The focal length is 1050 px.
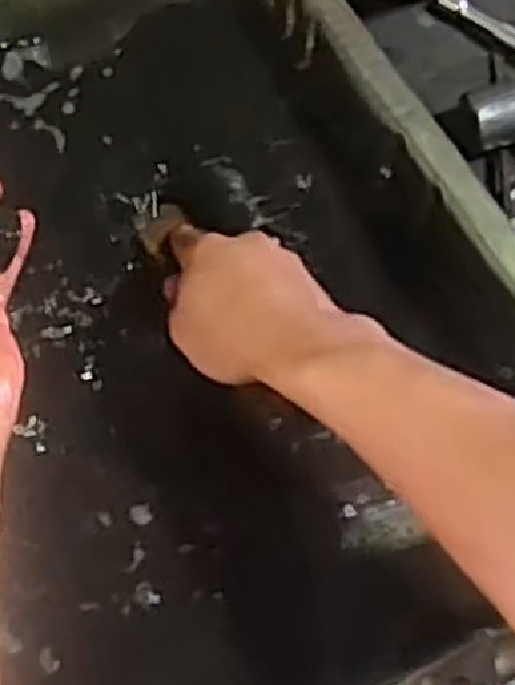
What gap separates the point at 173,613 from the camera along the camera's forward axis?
55.9cm

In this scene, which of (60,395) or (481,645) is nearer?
(481,645)

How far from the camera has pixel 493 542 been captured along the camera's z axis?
0.435m

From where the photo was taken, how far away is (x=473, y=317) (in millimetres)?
619

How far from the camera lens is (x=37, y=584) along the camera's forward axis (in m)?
0.557

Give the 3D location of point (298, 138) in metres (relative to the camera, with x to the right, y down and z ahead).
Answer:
(0.026, -0.130, 0.666)

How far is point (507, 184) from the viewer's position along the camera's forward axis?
0.719 m

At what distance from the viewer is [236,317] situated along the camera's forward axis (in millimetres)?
504

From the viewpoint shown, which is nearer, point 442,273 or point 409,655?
point 409,655

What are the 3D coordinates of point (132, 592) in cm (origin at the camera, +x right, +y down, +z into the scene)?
(-6.7, 13.0, 56.1)

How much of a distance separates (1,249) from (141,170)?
0.539 ft

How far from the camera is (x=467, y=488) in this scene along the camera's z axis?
0.440 metres

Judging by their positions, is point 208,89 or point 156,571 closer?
point 156,571

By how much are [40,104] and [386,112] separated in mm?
219

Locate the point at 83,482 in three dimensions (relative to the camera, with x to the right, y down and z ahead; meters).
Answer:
(-0.096, 0.076, 0.579)

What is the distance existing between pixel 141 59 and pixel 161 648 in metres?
0.367

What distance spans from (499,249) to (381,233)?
3.25 inches

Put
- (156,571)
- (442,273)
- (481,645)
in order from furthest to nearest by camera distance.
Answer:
(442,273) > (156,571) > (481,645)

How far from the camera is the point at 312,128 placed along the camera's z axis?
67.4 cm

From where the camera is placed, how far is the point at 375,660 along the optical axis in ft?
1.783

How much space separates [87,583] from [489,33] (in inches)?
18.30

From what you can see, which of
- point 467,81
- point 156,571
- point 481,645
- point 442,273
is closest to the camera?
point 481,645

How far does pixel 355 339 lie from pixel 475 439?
68mm
